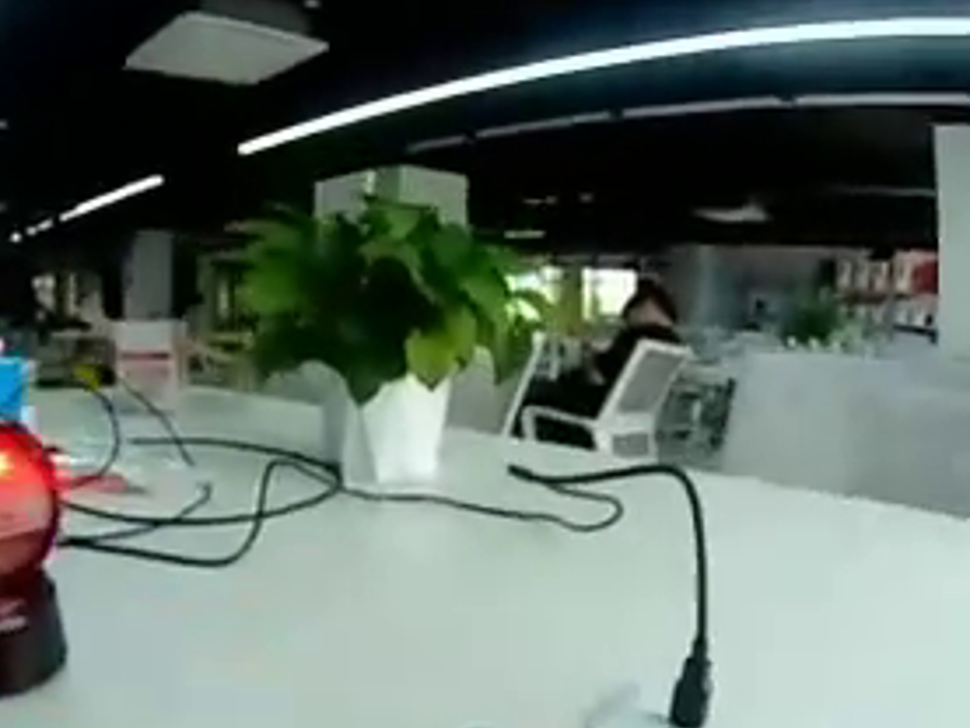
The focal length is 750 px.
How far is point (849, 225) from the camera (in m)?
4.628
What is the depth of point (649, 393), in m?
2.649
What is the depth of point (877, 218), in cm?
453.3
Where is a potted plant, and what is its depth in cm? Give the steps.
Location: (386, 292)
Endpoints: (253, 358), (538, 324)
Size in the image = √((538 − 253)² + (358 − 324)²) = 287 px
Physical size ≈ 30.4 cm
Distance = focal length × physical size ÷ size in the image = 750 × 30.4 ÷ 287 = 79.4 cm
